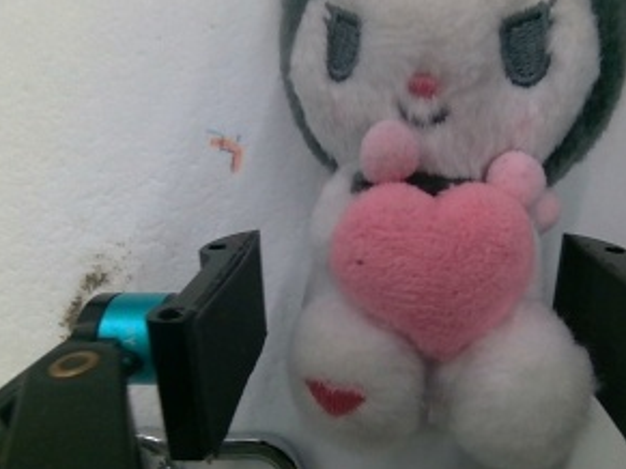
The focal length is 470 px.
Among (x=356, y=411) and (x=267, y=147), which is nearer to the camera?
(x=356, y=411)

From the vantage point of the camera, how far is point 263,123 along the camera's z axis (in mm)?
126

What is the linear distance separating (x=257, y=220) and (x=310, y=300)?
0.054 metres

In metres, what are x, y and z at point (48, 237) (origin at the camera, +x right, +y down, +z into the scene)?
(-0.070, 0.001, 0.133)

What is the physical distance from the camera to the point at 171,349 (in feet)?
0.227

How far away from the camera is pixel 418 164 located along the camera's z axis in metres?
0.073

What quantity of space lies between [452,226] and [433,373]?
0.021 metres

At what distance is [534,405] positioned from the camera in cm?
5.8

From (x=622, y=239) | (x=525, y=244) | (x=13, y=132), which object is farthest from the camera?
(x=13, y=132)

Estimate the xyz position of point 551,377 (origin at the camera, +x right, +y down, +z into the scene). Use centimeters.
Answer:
(3.2, 1.9, 5.8)

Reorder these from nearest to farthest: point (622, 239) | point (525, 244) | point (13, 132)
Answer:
1. point (525, 244)
2. point (622, 239)
3. point (13, 132)

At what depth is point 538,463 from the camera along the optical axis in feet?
0.200

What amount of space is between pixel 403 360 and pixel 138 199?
0.092 metres

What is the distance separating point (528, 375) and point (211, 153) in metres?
0.096

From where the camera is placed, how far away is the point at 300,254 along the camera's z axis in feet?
0.396

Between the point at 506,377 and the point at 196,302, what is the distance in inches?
1.80

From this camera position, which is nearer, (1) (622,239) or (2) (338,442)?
(2) (338,442)

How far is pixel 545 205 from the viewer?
0.250ft

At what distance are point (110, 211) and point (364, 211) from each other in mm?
88

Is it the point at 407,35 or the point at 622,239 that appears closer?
the point at 407,35

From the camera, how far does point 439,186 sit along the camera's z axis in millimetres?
72

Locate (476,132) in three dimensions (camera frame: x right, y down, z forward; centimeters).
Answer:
(2.6, -1.6, 7.1)

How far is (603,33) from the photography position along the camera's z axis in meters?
0.067
